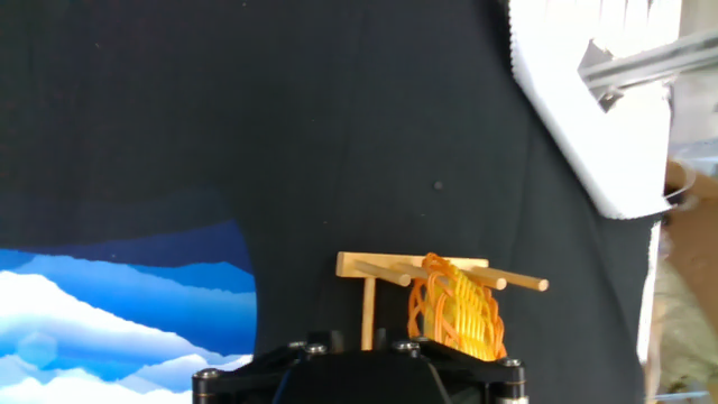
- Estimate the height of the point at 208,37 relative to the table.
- 0.000 m.
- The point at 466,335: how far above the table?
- 0.174 m.
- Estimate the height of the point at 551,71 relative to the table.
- 0.028 m.
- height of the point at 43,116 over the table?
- 0.000 m.
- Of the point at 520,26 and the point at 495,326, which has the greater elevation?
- The point at 495,326.
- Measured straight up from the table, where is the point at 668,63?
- 0.099 m.
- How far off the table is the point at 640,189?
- 0.038 m.
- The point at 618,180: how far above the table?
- 0.035 m.
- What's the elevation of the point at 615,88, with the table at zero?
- 0.034 m.
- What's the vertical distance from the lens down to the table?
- 0.425 m.
